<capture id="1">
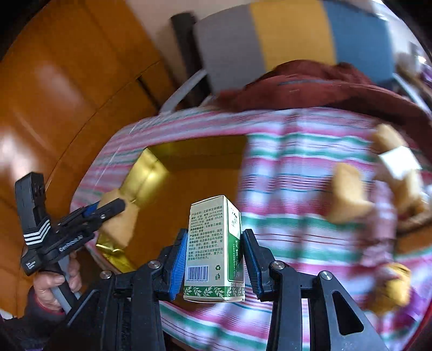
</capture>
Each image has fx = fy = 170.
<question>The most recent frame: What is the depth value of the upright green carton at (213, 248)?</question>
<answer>99 mm</answer>
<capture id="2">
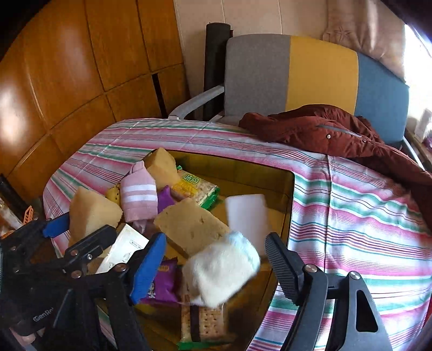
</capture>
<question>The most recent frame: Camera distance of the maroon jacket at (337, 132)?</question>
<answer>288 mm</answer>
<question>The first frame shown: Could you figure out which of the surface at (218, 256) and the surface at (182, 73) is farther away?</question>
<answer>The surface at (182, 73)</answer>
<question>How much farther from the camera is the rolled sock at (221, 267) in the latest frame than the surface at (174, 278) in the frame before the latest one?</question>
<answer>58 mm</answer>
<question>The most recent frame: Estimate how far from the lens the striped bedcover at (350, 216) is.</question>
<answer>215 mm</answer>
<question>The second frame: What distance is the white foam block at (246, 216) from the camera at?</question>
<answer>225 mm</answer>
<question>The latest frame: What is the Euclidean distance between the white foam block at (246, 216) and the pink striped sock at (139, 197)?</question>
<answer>150 mm</answer>
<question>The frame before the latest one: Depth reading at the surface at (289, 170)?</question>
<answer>261 mm</answer>
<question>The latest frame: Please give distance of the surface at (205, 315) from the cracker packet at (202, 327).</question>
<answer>14 mm</answer>
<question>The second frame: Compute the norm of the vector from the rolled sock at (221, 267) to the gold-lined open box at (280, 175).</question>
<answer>169 mm</answer>
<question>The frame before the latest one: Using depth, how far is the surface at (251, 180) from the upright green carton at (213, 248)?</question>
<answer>202 mm</answer>
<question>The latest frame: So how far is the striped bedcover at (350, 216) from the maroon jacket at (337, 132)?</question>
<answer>196 mm</answer>
